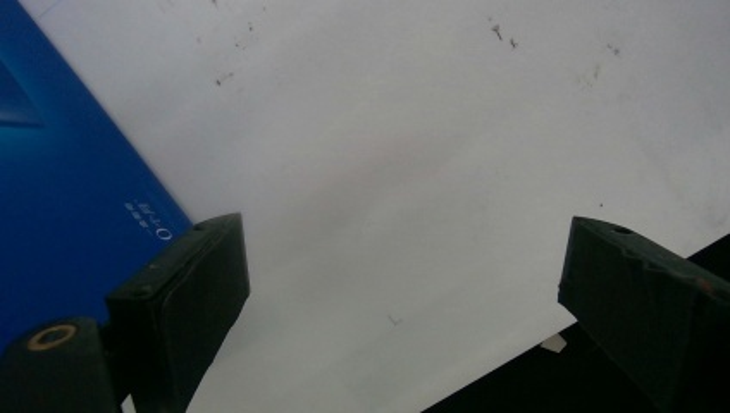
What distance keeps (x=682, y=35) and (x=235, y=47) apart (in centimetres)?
22.7

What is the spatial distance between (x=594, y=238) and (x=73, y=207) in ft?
0.562

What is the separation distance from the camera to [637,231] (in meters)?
0.206

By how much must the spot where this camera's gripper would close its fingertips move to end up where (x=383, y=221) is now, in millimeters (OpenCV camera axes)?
(0, 0, 92)

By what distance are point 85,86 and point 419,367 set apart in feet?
0.783

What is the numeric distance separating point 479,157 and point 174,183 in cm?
16.5

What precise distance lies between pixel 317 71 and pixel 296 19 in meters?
0.027

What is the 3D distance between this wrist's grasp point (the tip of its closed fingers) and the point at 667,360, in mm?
68

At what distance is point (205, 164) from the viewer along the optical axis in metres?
0.201

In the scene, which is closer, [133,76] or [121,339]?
[121,339]

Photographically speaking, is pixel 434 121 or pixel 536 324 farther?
pixel 536 324

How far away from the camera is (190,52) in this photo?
19.0 cm

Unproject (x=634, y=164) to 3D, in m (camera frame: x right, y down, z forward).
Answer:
(0.145, -0.023, 0.200)

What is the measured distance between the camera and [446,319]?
0.709 ft

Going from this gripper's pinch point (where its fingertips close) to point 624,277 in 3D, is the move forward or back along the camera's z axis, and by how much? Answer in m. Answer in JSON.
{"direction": "back", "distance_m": 0.040}

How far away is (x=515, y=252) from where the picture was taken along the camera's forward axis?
0.685ft

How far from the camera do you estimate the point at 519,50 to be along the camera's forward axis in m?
0.189

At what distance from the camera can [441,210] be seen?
20.4 centimetres

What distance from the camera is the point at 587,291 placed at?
84 millimetres

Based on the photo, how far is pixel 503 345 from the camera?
0.719 feet

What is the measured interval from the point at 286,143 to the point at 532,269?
153 mm

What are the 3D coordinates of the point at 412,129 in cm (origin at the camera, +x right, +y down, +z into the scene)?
(2.5, -4.1, 19.7)

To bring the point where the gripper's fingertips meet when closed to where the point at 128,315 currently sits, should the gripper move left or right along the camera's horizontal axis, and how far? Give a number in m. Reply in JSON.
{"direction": "left", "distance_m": 0.048}

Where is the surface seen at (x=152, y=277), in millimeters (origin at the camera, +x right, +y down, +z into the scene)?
(-38, 13, 67)
